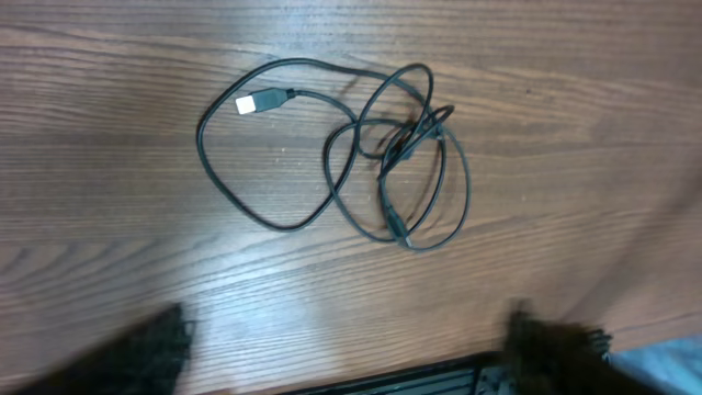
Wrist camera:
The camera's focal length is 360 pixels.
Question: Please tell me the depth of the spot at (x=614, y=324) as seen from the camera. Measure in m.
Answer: About 0.568 m from the camera.

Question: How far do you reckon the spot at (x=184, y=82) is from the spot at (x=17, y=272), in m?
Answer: Around 0.205 m, point to point.

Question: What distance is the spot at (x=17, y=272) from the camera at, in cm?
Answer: That's 28.4 cm.

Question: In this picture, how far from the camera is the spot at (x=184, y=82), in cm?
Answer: I'd estimate 27.5 cm.

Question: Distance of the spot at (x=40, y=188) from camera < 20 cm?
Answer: no

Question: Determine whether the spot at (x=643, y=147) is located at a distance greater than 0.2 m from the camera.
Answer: yes

